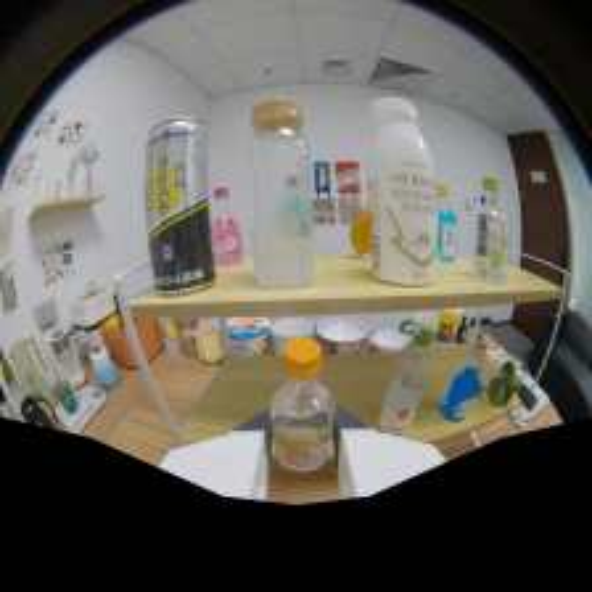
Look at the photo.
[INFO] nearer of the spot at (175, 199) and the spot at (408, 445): The spot at (408, 445).
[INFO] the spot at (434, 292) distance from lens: 135 mm.
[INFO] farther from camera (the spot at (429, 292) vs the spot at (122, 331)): The spot at (122, 331).
